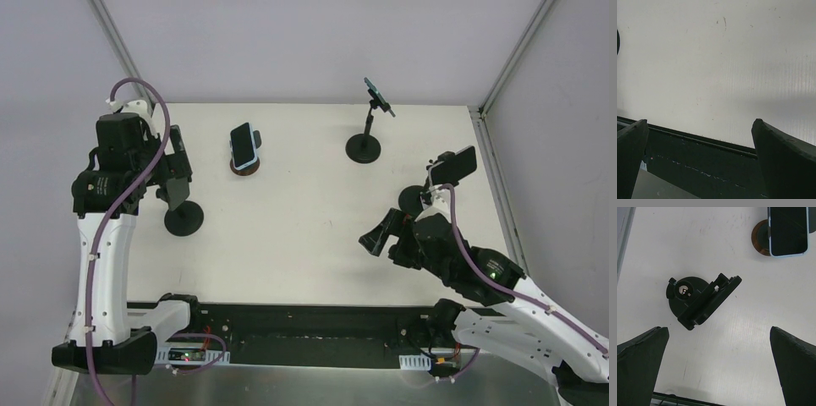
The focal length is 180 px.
Is the black rail @ (700, 158) positioned less than 0.14 metres from the arm's fingertips? Return JSON.

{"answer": false}

